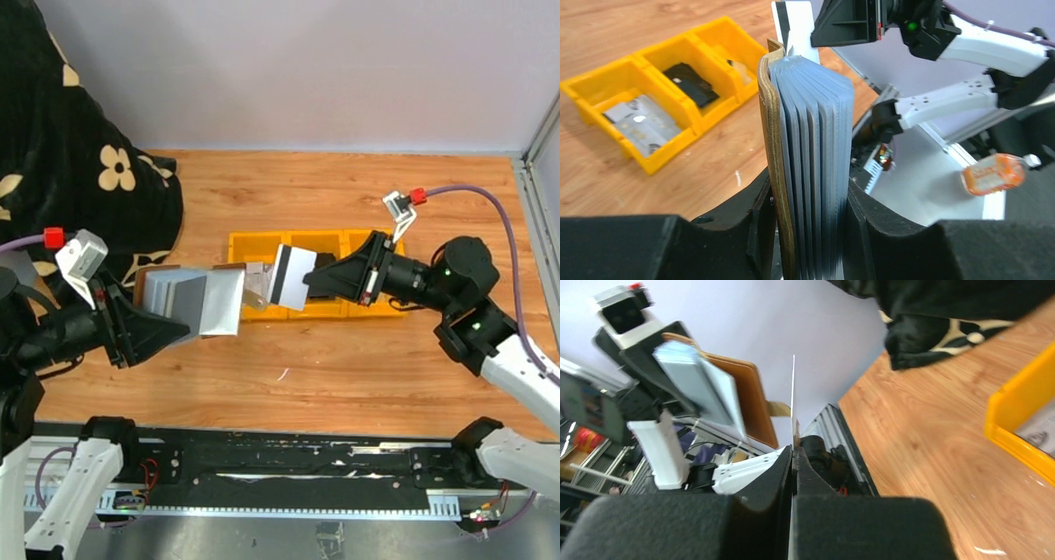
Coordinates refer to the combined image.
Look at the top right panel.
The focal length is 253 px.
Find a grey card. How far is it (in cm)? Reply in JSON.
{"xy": [641, 119], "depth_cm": 46.7}
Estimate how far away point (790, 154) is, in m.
0.078
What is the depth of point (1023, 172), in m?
0.716
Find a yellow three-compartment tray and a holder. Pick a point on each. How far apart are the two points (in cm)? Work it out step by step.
Yellow three-compartment tray: at (595, 93), depth: about 42.8 cm
Holder: at (808, 140), depth: about 7.5 cm
Difference across the image: about 38.1 cm
Depth difference = 42.8 - 7.5 = 35.3 cm
Total distance = sqrt(difference across the image^2 + depth difference^2) = sqrt(38.1^2 + 35.3^2) = 51.9 cm
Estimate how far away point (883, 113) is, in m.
0.597
